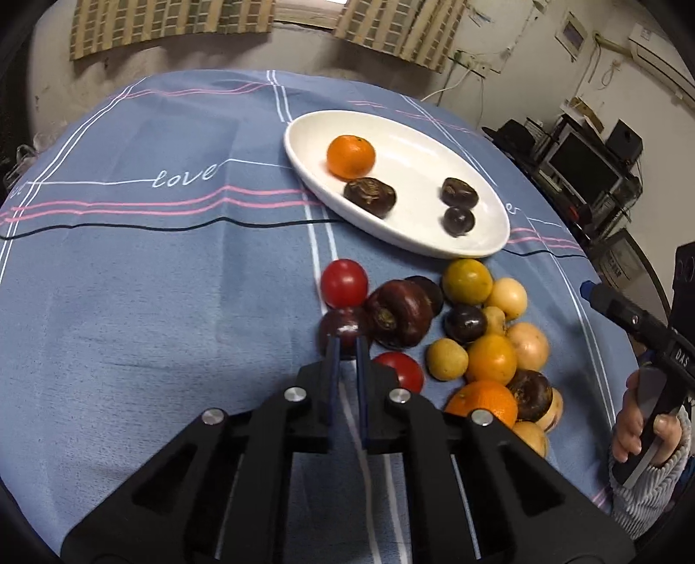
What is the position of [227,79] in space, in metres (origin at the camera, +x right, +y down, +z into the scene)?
(-0.228, -0.375, 0.371)

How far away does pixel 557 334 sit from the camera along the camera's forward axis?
8.10 inches

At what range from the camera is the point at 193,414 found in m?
0.099

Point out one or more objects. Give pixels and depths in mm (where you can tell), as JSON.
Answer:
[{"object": "dark purple fruit", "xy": [343, 328], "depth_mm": 136}, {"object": "white oval plate", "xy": [487, 243]}, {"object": "blue checked tablecloth", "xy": [152, 282], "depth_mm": 129}]

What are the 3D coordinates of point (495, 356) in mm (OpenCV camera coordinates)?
(92, 50, 141)

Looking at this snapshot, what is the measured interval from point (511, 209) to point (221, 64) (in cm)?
107.0

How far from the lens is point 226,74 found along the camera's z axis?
1.269 ft

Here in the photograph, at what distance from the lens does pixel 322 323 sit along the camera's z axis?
5.58 inches

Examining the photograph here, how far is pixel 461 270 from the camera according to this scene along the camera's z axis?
0.599ft

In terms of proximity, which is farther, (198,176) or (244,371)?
(198,176)

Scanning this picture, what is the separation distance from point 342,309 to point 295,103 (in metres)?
0.358

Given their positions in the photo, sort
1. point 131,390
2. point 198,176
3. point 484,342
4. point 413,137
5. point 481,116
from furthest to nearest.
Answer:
point 481,116
point 413,137
point 198,176
point 484,342
point 131,390

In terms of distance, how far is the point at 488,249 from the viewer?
8.07 inches

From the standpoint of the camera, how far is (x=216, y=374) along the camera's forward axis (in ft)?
0.376

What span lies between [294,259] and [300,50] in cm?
103.0

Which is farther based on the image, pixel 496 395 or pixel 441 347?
pixel 441 347

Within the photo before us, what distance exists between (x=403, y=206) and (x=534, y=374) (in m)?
0.187

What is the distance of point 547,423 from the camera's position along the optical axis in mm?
127
